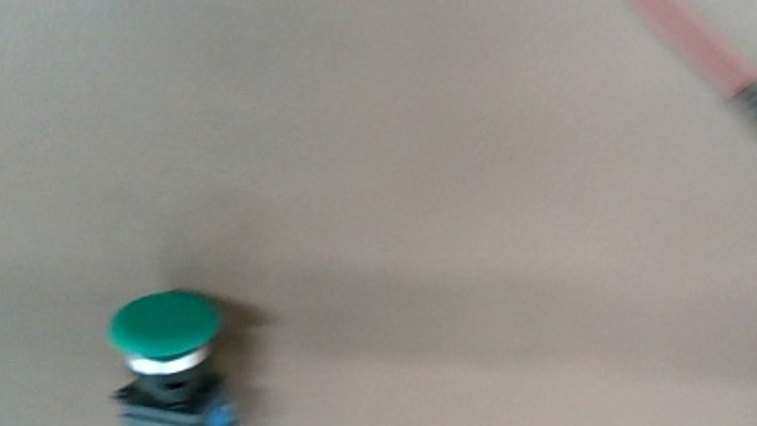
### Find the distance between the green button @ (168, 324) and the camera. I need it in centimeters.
~27.8 cm

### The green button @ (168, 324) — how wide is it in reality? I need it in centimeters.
~3.8 cm

